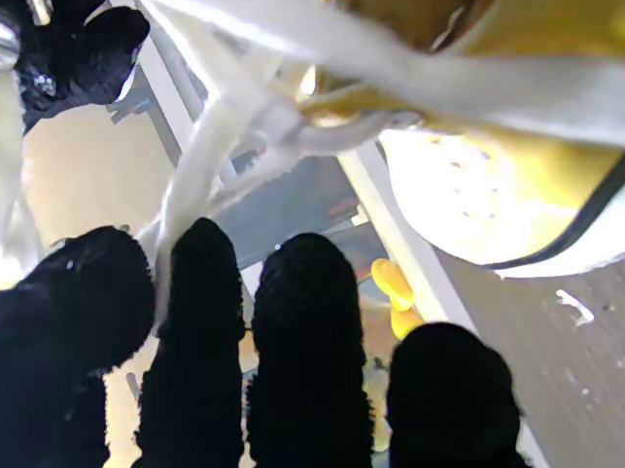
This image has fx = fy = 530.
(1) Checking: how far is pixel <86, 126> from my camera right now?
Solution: 574 mm, roughly.
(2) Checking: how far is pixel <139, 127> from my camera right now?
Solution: 572 mm, roughly.
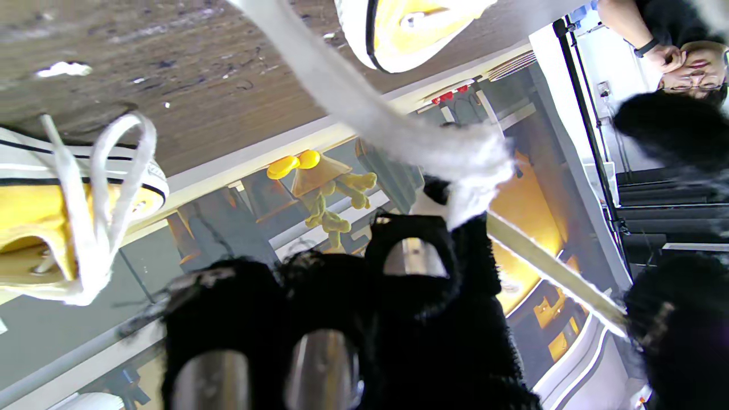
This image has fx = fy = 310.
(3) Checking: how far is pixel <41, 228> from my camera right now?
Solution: 133 mm, roughly.
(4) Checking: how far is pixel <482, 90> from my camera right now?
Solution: 620 mm, roughly.
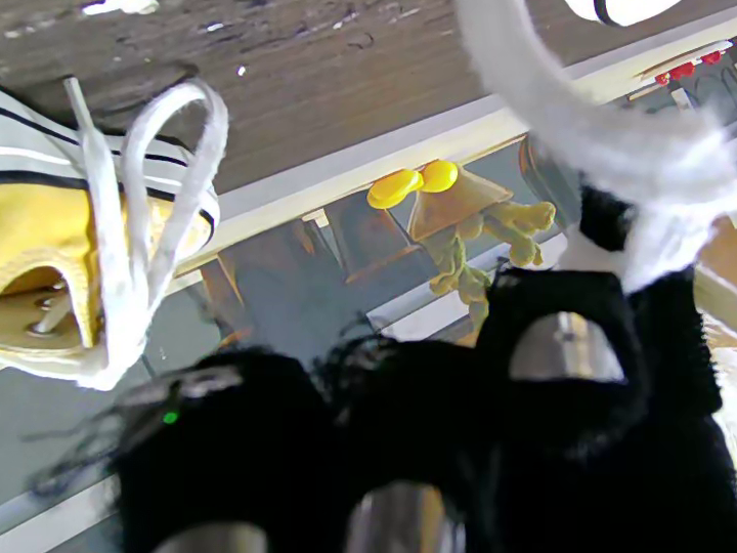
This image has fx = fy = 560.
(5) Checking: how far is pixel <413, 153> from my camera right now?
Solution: 474 mm, roughly.
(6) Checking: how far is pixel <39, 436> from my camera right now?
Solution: 433 mm, roughly.
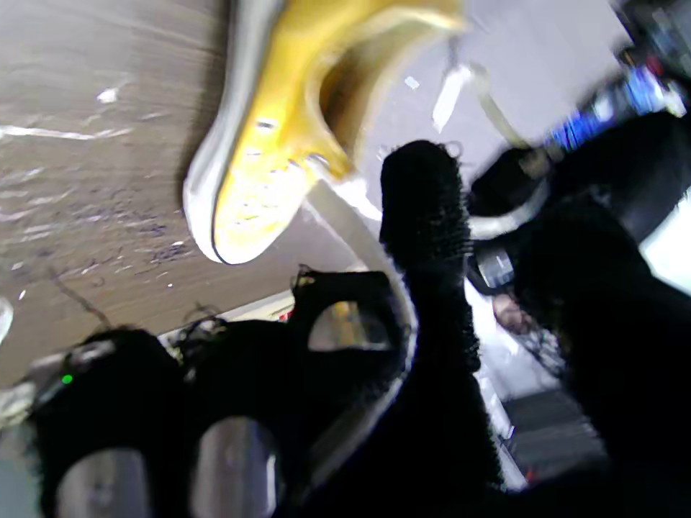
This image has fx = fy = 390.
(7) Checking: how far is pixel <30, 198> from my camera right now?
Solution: 174 mm, roughly.
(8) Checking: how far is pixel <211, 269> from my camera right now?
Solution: 403 mm, roughly.
